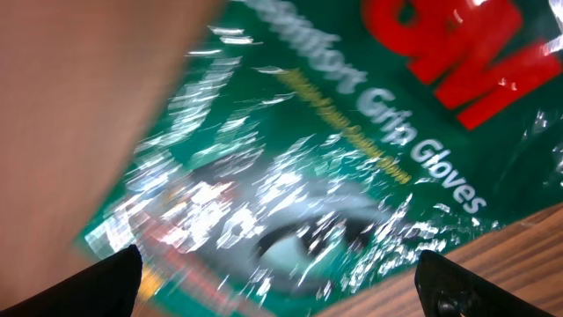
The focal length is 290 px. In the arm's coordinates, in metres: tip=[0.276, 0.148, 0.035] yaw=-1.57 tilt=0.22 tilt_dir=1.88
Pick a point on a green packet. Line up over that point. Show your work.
Green packet: pixel (350, 145)
Going straight down, the gripper lands at: (301, 181)
Offset right in the picture ≈ 0.021 m
Offset up in the picture ≈ 0.021 m
Picture right, in the arm's axes = (cos(yaw), sin(yaw)) = (cos(-1.57), sin(-1.57)) = (0.001, -1.000)
Picture up, in the arm's axes = (-sin(yaw), cos(yaw)) = (1.000, 0.001)
Move = offset right × picture right + offset up × picture up = 0.021 × (0.001, -1.000) + 0.021 × (1.000, 0.001) = (0.021, -0.021) m
New position = tip + move = (0.276, 0.148) + (0.021, -0.021) = (0.297, 0.127) m
Distance to move = √(0.021² + (-0.021)²) = 0.030 m
Lined up already (within 0.02 m)? 0.030 ≥ 0.02, so no
